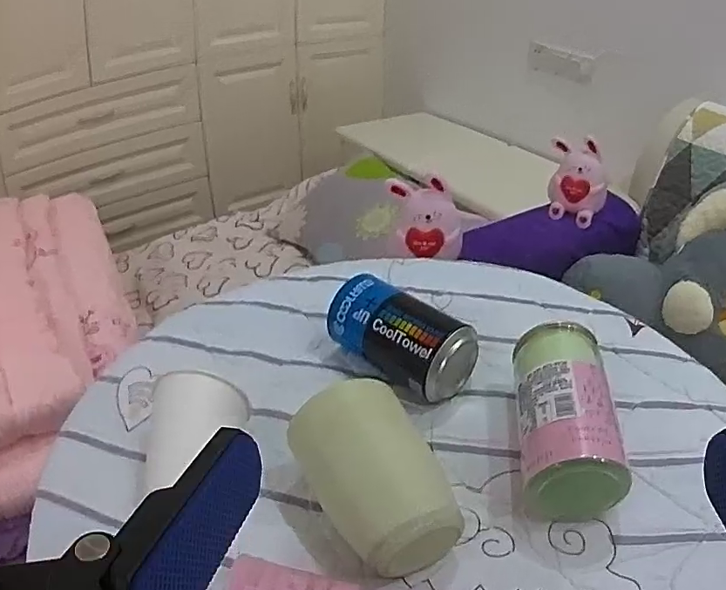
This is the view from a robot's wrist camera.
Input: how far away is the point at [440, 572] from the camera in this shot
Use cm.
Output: 28.4 cm.
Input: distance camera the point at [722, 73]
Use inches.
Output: 36.6 in.
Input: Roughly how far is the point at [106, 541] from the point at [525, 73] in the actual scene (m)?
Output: 1.650 m.
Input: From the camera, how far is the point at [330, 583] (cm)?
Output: 23.9 cm.
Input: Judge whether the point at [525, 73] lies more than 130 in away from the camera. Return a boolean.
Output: False
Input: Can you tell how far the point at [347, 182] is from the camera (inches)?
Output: 55.3 in.
